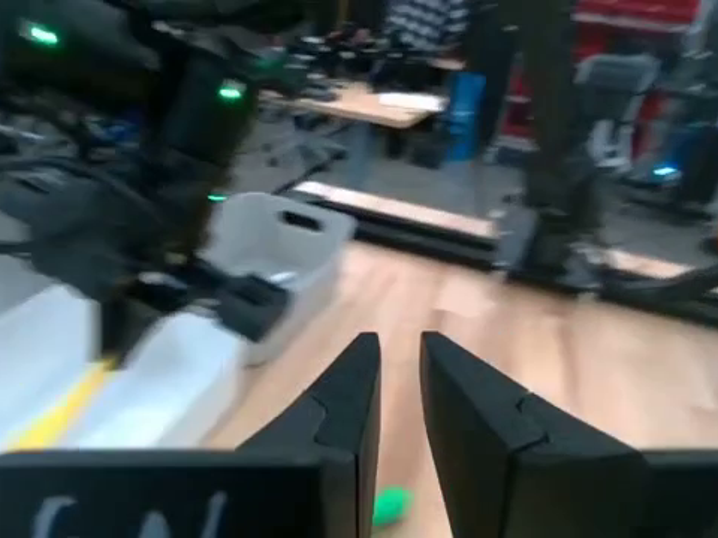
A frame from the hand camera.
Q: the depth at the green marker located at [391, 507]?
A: About 11.8 inches.
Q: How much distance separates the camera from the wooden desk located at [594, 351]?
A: Roughly 19.5 inches from the viewpoint.
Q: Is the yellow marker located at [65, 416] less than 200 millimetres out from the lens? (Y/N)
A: N
